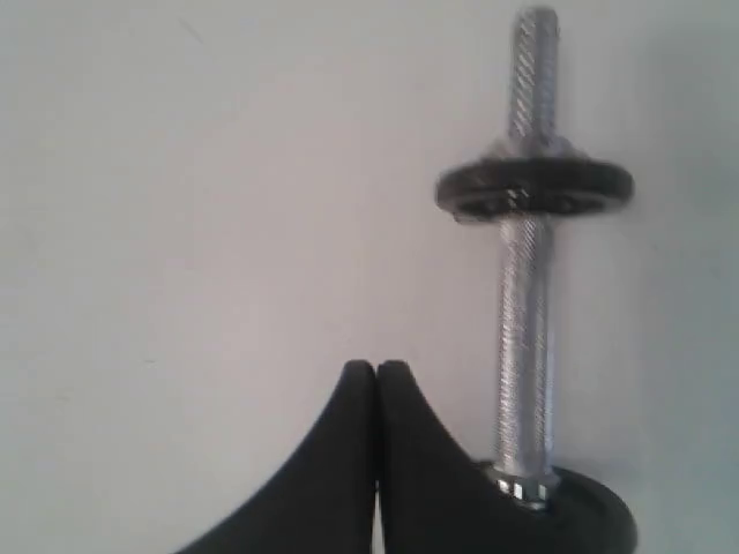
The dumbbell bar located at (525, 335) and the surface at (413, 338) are 6.8 centimeters apart.
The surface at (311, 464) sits 7.9 centimeters from the camera.
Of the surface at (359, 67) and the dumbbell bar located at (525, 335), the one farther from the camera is the surface at (359, 67).
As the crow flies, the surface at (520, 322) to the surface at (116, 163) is 27.7 centimeters.
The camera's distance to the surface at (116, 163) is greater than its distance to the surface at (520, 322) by 9.8 centimeters.
